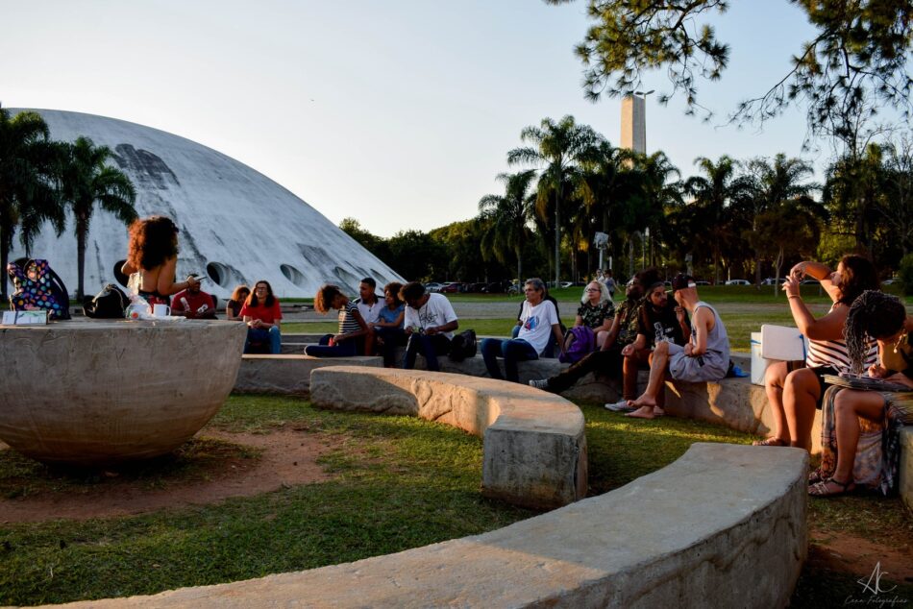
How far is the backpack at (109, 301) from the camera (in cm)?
410.9
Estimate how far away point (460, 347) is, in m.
7.070
